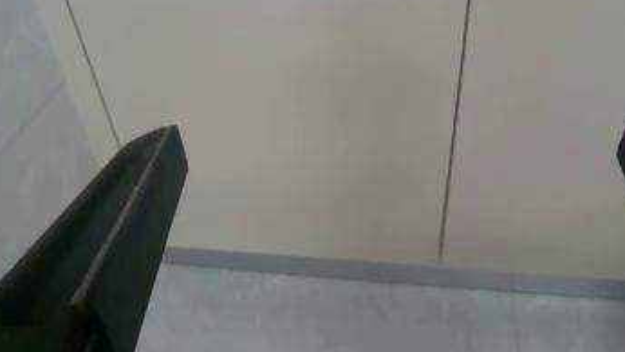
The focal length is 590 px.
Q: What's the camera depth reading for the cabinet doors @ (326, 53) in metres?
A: Approx. 0.625 metres
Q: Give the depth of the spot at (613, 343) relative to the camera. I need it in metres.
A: Approx. 0.850 metres
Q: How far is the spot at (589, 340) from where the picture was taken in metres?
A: Approx. 0.857 metres
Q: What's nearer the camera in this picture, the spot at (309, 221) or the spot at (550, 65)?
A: The spot at (550, 65)
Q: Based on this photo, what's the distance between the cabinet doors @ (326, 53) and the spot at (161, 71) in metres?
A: Approx. 0.187 metres
